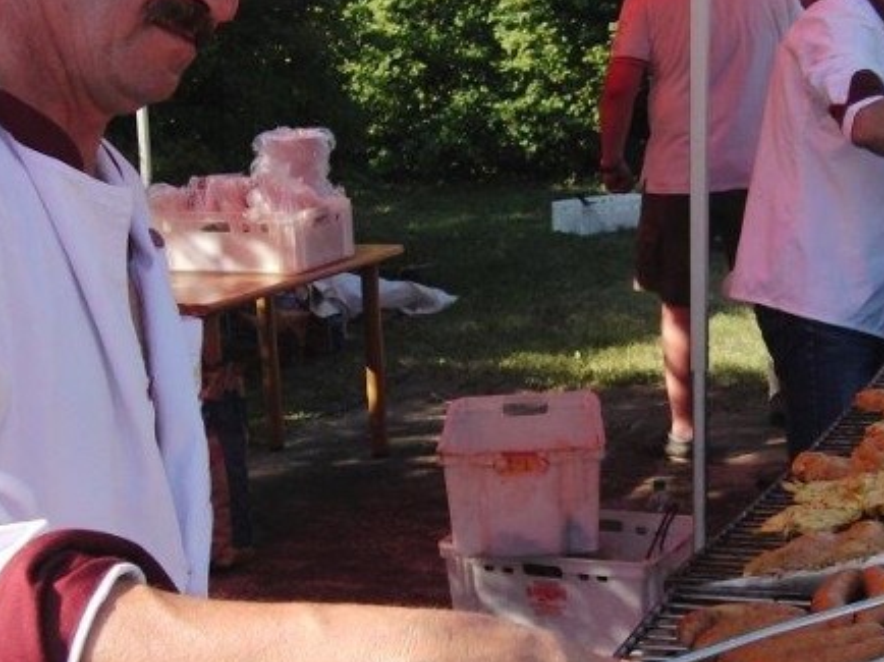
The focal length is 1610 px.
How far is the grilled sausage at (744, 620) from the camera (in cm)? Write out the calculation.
Edge pixels: (679, 645), (798, 606)
True size: about 22.7 cm
Size in pixels = sqrt((798 - 679)^2 + (645 - 606)^2) = 125 px
Depth = focal length * true size / size in pixels = 1610 * 22.7 / 125 = 292.4 cm
